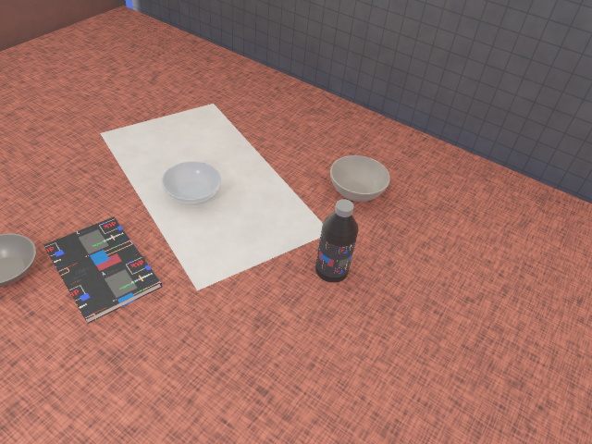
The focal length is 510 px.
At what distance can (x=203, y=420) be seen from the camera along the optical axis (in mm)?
742

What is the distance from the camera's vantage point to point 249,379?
0.79 meters

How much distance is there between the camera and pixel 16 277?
850mm

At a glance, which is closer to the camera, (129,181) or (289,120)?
(129,181)

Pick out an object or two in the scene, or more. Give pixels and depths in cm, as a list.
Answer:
- bottle (337,243): 86.6 cm
- bowl (191,181): 109.9 cm
- book (102,268): 90.4 cm

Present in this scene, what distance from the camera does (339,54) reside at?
4.564 feet

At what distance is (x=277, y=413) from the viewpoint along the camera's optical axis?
2.488 feet

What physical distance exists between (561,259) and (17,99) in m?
1.32

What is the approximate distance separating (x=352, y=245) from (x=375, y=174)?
0.989ft

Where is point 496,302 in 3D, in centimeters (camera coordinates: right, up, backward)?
(37.0, -14.8, -94.0)

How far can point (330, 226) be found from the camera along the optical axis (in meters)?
0.86

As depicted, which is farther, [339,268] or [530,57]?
[530,57]

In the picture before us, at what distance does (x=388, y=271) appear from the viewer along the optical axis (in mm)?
971

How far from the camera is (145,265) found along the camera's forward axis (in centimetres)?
91.7

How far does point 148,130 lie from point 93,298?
50.2 centimetres

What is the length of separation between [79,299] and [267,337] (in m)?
0.32

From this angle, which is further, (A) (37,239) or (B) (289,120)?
(B) (289,120)

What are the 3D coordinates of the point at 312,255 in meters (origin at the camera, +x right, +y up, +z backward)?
(0.031, -0.065, -0.983)
